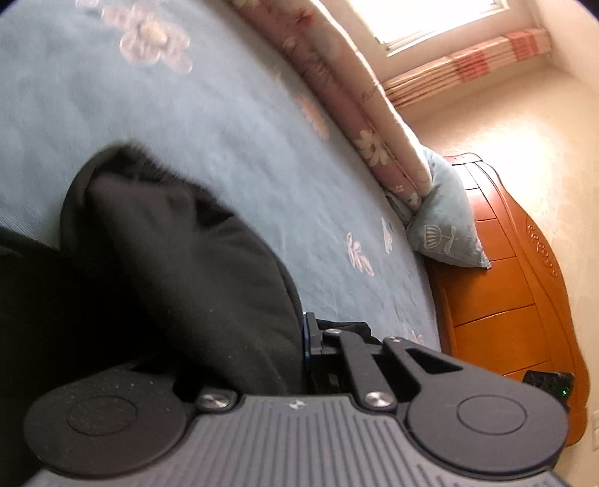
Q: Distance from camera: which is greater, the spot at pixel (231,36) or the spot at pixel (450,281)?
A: The spot at pixel (450,281).
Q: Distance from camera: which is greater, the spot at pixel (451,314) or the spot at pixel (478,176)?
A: The spot at pixel (478,176).
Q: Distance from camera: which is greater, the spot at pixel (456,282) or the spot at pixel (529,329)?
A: The spot at pixel (456,282).
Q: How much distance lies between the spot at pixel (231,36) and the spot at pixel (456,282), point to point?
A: 116.6 centimetres.
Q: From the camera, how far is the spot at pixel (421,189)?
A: 103.1 centimetres.
